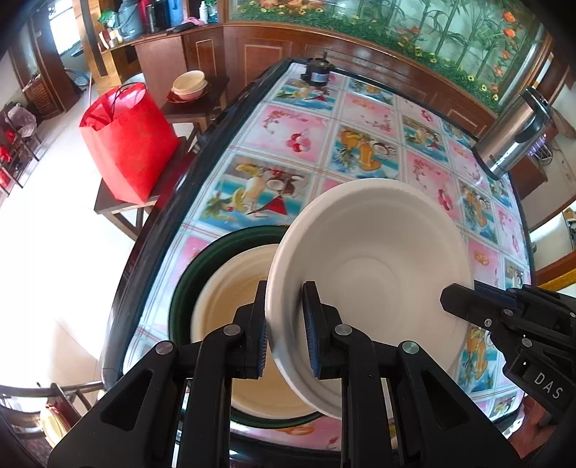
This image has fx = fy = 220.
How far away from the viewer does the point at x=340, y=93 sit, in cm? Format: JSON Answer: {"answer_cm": 42.9}
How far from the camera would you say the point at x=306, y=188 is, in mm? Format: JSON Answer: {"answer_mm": 306}
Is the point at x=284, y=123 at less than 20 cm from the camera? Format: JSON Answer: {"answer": false}
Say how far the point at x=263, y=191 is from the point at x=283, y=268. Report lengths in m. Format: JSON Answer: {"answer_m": 0.218}
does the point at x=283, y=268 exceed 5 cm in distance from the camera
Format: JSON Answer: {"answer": true}
